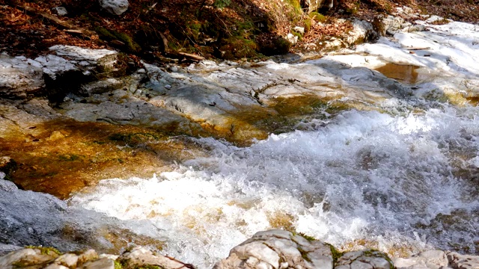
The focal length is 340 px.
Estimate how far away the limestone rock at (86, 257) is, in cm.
226.0
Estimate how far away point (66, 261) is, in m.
2.16
